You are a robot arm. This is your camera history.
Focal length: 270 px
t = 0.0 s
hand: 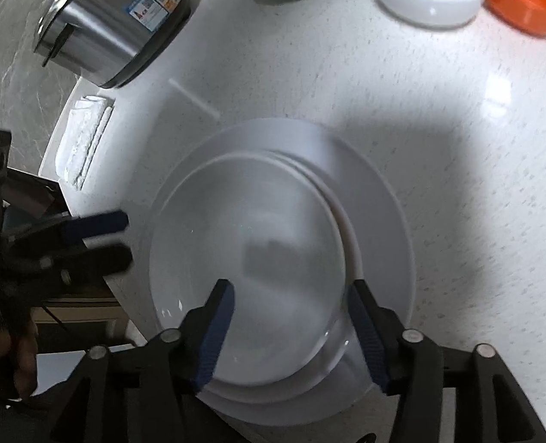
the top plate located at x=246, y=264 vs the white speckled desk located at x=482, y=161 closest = white speckled desk
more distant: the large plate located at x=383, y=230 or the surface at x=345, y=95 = surface at x=345, y=95
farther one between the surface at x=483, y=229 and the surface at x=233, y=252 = surface at x=233, y=252
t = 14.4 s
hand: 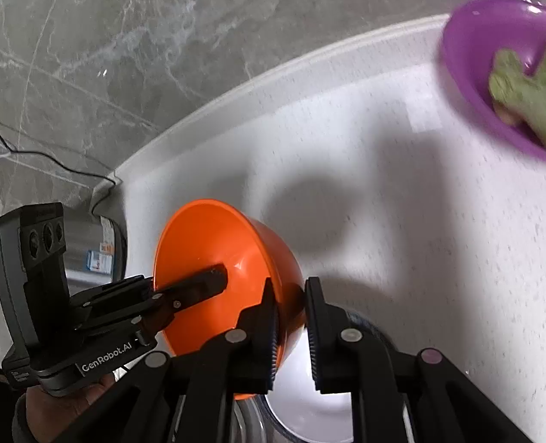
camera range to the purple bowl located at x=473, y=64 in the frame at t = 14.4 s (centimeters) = 16.1
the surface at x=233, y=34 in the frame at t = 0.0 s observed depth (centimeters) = 25.9
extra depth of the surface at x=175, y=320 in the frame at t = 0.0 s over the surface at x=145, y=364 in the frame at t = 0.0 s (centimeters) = 10.9
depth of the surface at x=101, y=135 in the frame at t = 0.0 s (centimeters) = 36.9
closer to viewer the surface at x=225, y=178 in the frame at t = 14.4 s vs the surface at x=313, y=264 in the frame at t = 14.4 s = surface at x=313, y=264 in the frame at t = 14.4 s
